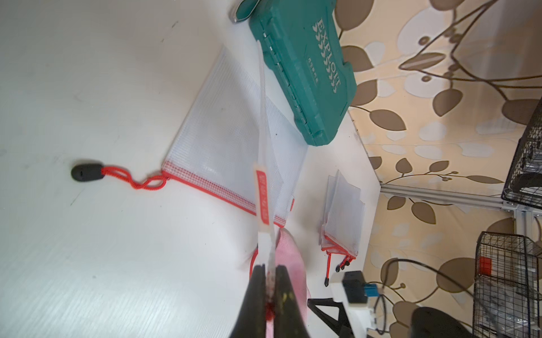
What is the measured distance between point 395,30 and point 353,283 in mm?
437

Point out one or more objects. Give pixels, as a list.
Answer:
- document bag (262, 186)

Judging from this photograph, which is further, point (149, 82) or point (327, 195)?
point (327, 195)

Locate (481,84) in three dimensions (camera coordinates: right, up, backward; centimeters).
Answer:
(42.7, 16.0, -38.2)

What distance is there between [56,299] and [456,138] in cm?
79.6

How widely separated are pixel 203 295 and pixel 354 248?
0.510 metres

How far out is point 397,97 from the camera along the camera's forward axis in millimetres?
481

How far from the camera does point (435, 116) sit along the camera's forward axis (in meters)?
0.482

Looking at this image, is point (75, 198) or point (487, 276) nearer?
point (75, 198)

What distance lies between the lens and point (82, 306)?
0.560 ft

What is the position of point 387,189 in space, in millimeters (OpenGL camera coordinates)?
(537, -88, -862)

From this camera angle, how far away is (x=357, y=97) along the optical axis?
0.531m

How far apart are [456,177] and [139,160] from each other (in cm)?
89.3

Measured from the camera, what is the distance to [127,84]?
0.183m

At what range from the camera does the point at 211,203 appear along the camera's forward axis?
10.06 inches

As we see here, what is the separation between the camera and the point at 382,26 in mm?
369

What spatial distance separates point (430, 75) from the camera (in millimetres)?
407

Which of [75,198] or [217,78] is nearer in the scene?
[75,198]
